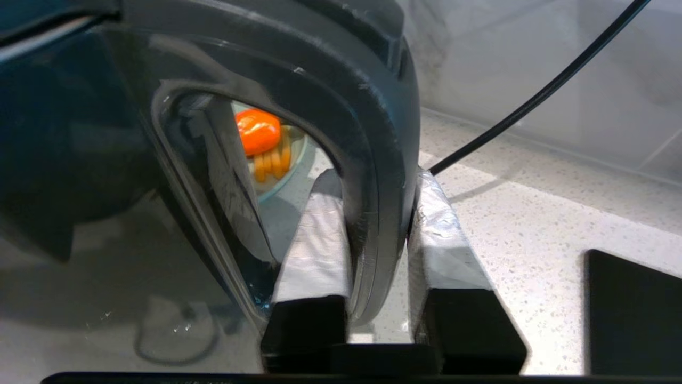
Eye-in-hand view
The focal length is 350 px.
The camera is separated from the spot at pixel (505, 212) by 33.2 centimeters.
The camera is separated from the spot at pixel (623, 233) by 31.4 centimeters.
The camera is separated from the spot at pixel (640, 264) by 30.1 centimeters.
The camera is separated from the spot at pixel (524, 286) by 29.0 centimeters.
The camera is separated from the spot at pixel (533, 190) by 34.0 centimeters.
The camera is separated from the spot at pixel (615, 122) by 27.0 centimeters.
